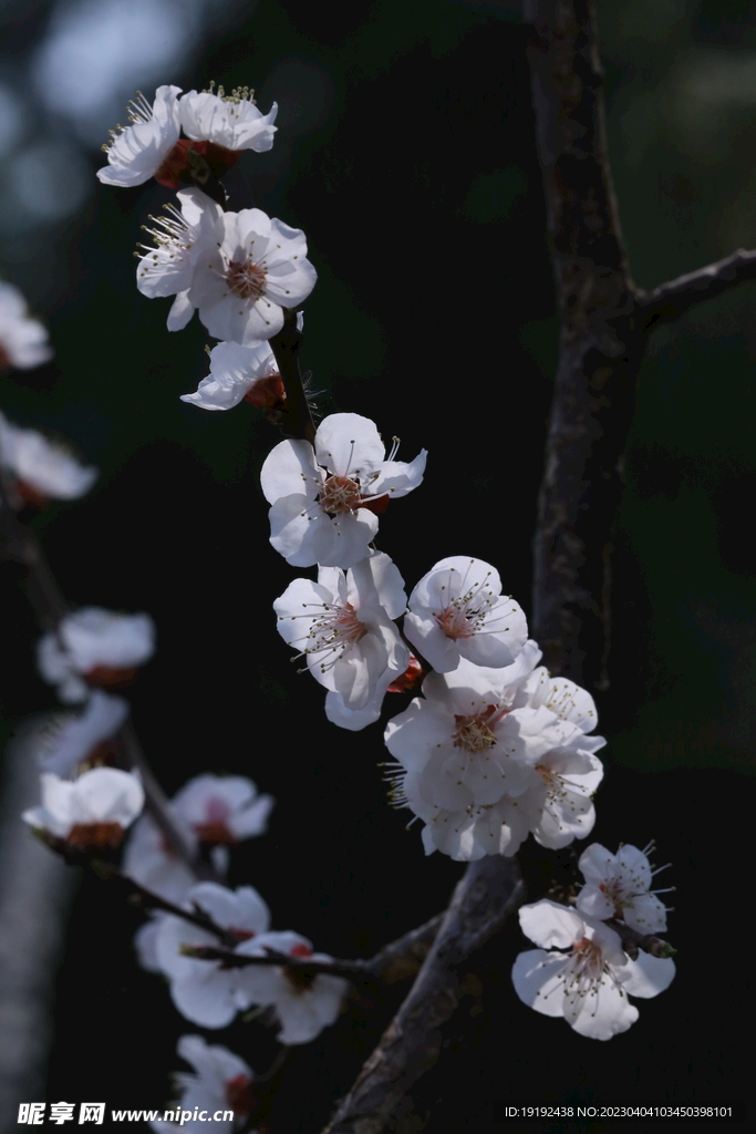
What is the length of the small branch fork at 352,971 at its widest or tallest, whichever is longer?
[a] 4.1 cm [b] 8.4 cm
[b] 8.4 cm
Check the length of the blossom cluster at 458,631.
[a] 13.3 cm [b] 7.2 cm [c] 3.9 cm
[b] 7.2 cm
